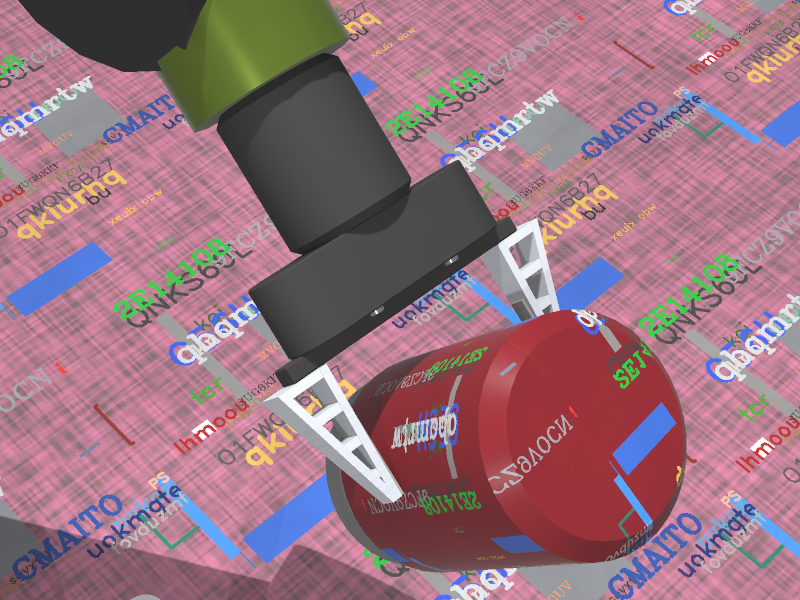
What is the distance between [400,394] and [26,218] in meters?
0.539

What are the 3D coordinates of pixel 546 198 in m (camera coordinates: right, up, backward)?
(0.097, 0.067, -0.971)

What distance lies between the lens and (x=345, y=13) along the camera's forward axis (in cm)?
107.8

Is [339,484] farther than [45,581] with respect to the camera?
No

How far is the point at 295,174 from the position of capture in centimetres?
46.0

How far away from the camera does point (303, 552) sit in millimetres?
812

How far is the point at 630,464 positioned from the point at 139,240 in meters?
0.561

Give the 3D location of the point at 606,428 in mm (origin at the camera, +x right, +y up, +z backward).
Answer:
(62, -39, -443)

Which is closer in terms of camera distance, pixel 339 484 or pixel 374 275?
pixel 374 275

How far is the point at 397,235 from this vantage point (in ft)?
1.548

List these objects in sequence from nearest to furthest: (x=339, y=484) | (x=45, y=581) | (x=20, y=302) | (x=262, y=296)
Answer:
1. (x=262, y=296)
2. (x=339, y=484)
3. (x=45, y=581)
4. (x=20, y=302)

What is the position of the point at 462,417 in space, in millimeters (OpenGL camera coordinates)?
(19, -35, -438)

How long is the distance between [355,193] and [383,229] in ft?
0.056

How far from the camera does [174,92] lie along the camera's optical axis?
46.8 cm

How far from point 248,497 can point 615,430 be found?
422 mm

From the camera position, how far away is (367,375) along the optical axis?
884 mm

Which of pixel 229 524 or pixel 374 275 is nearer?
pixel 374 275

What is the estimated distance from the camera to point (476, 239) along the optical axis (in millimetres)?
486

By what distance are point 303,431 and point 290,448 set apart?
1.296 ft

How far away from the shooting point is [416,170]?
0.985 m

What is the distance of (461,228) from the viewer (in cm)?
48.4

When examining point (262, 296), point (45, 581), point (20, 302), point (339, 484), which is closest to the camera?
point (262, 296)

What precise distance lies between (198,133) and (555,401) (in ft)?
2.011
